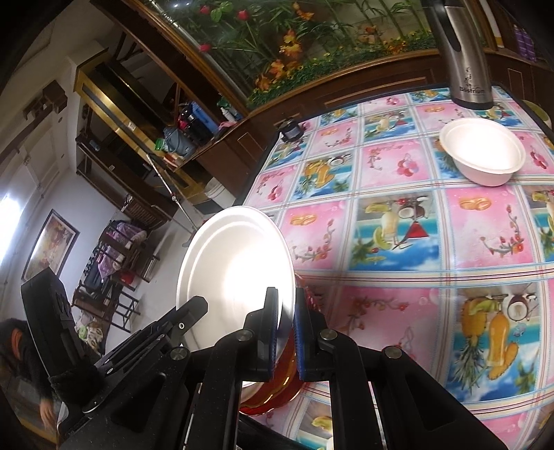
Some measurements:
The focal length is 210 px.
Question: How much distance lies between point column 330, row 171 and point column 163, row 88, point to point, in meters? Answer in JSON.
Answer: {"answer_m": 2.594}

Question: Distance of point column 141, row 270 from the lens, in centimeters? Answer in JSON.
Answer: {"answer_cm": 272.9}

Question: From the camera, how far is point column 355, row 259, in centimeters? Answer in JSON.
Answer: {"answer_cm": 27.6}

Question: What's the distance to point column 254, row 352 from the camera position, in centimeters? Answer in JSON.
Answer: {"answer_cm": 7.3}

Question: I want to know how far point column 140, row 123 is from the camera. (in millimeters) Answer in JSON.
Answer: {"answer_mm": 1545}

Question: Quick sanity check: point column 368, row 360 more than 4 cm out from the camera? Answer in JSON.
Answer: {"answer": true}

